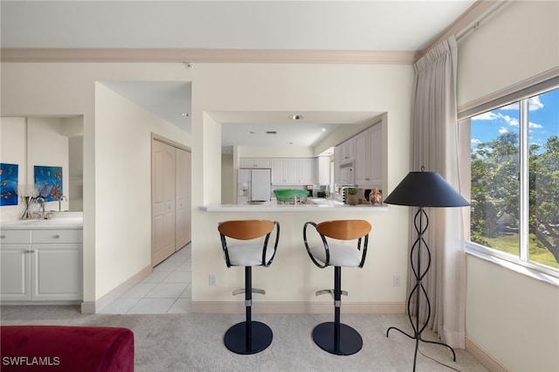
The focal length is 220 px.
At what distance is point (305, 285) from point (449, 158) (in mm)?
1805

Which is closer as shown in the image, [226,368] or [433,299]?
[226,368]

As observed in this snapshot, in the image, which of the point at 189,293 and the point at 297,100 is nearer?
the point at 297,100

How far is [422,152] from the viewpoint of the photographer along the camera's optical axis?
2119 millimetres

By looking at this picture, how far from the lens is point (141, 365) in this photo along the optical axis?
5.50 ft

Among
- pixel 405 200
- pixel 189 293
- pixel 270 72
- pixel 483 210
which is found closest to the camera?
pixel 405 200

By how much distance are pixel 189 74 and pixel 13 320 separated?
9.90ft

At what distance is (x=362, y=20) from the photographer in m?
1.84

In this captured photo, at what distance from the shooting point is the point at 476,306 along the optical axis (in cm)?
174

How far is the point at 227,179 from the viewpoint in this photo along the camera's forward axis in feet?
25.8

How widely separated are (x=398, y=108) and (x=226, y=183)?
6367 mm

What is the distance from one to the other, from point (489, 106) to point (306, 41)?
1614mm

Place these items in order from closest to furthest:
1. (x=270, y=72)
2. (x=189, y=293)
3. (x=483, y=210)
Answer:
1. (x=483, y=210)
2. (x=270, y=72)
3. (x=189, y=293)

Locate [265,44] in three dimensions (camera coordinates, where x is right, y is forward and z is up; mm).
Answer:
(-135, 2188, 1403)

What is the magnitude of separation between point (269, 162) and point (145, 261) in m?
4.30

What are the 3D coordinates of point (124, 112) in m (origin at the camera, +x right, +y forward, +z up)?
(-1.94, 2.76, 0.92)

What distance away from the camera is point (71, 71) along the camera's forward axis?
2.29 meters

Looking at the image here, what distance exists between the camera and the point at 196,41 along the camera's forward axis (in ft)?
7.02

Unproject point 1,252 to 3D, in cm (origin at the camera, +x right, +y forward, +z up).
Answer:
(-295, 233, -71)

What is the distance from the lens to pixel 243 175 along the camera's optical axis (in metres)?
6.68

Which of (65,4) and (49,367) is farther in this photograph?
(65,4)

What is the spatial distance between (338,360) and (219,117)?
2.56 metres

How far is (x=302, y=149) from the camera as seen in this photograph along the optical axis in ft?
22.2
